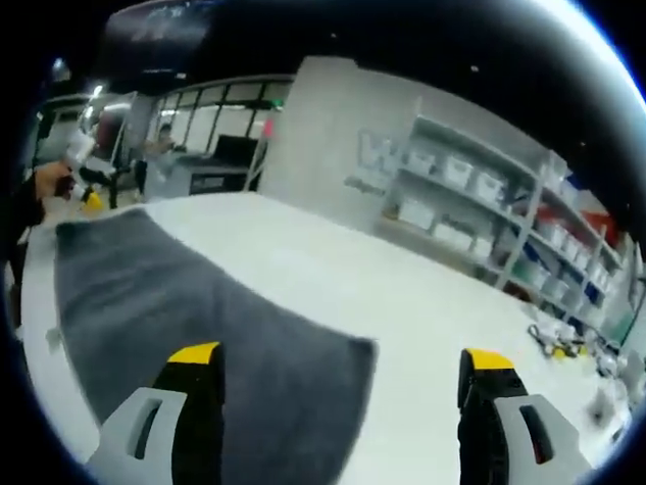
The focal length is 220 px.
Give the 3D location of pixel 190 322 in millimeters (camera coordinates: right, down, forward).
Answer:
(-184, 106, 243)

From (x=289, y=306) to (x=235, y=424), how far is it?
22.8 cm

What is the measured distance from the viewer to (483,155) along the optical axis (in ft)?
6.285

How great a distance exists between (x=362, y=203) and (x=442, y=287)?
251.7 cm

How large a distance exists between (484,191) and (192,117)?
6.421 metres

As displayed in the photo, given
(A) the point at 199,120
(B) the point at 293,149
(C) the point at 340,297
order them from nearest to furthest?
1. (C) the point at 340,297
2. (B) the point at 293,149
3. (A) the point at 199,120

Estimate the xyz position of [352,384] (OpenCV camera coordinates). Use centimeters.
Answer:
(3.5, 17.8, 22.9)

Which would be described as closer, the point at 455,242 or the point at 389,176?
the point at 455,242

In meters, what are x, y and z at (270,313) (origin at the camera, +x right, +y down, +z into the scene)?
(-0.083, 0.111, 0.321)

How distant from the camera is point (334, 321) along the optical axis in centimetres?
35.8

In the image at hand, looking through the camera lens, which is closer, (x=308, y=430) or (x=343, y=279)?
(x=308, y=430)

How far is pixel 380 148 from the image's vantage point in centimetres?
281.2

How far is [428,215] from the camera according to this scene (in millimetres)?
2359

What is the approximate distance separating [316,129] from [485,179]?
244.4cm

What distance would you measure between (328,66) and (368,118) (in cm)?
121.6

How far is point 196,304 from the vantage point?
278 millimetres

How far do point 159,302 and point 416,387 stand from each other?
40.1 centimetres

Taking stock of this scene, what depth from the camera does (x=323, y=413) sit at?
0.182 m

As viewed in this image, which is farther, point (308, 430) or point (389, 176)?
point (389, 176)

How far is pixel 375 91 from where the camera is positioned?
2.588m

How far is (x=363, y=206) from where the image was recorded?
3.064 metres

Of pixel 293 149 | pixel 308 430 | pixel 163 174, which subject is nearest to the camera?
pixel 308 430

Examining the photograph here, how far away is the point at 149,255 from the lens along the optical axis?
33.5cm
